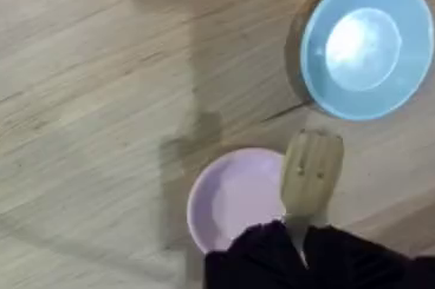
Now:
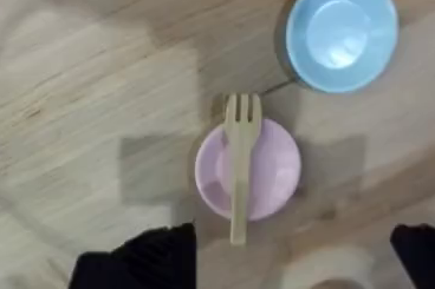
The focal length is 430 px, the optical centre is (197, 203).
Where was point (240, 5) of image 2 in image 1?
[246, 11]
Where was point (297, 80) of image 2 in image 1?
[311, 104]
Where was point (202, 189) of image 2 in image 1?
[194, 230]
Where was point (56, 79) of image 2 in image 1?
[14, 100]
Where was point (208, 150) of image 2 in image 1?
[205, 185]
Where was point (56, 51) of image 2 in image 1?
[13, 65]
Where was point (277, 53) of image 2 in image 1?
[288, 71]
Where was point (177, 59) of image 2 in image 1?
[167, 77]
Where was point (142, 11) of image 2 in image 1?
[123, 16]
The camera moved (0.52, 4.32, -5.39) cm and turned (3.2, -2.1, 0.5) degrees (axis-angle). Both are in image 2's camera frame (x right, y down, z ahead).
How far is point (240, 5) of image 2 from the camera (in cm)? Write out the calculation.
In image 1: (246, 11)
Lens distortion: small
Corrected for the turn = (246, 11) rotated by (-3.2, 2.1, -0.5) degrees = (259, 38)
Disparity in y = 38 - 5 = 33 px
Pixels from centre = 38 - 203 = -165 px
Depth = (focal length * move down - pixels from centre * move ahead) / disparity = (430 * 4.32 - (-165) * (-5.39)) / 33 = (1857.6 - 889.35) / 33 = 968.25 / 33 = 29.3 cm
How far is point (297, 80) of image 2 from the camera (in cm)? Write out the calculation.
In image 1: (311, 104)
Lens distortion: small
Corrected for the turn = (311, 104) rotated by (-3.2, 2.1, -0.5) degrees = (326, 127)
Disparity in y = 127 - 80 = 47 px
Pixels from centre = 127 - 203 = -76 px
Depth = (focal length * move down - pixels from centre * move ahead) / disparity = (430 * 4.32 - (-76) * (-5.39)) / 47 = (1857.6 - 409.64) / 47 = 1447.96 / 47 = 30.8 cm
